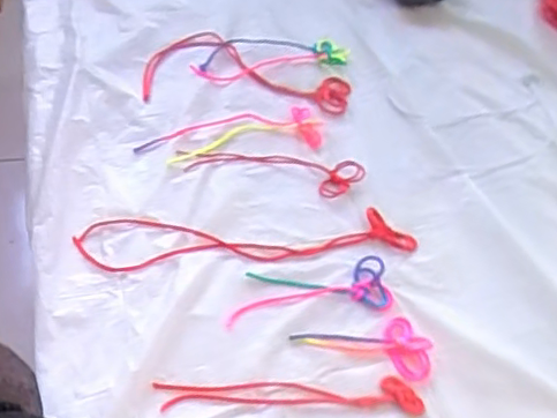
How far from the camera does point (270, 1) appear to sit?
0.633m

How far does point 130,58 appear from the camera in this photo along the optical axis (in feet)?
1.827

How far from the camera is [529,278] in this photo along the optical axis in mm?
435

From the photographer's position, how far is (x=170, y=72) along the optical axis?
555mm

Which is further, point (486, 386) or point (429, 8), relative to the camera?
point (429, 8)

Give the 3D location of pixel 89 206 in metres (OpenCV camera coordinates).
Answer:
(-0.130, -0.002, 0.455)

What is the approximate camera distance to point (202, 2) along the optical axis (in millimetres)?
626

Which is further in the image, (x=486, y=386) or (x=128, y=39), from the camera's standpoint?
(x=128, y=39)

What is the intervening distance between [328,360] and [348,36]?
0.312 metres

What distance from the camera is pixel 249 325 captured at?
1.335 ft

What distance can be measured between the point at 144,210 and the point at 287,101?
15.5 cm

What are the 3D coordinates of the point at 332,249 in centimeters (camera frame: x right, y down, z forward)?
(3.5, 2.7, 45.1)

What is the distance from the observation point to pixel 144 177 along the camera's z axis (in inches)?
18.82

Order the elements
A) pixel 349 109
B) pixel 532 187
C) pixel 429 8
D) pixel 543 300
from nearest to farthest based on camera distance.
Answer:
pixel 543 300, pixel 532 187, pixel 349 109, pixel 429 8

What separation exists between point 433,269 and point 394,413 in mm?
107

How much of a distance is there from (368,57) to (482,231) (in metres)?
0.195

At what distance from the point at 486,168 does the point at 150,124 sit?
24.8cm

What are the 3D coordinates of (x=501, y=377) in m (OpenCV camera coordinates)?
(0.126, 0.096, 0.393)

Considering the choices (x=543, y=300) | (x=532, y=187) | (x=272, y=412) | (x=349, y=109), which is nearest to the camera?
(x=272, y=412)

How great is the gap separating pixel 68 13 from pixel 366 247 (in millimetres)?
340

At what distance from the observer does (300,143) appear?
20.08 inches

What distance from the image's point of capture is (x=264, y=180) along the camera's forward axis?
48.5 centimetres

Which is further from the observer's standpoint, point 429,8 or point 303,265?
point 429,8
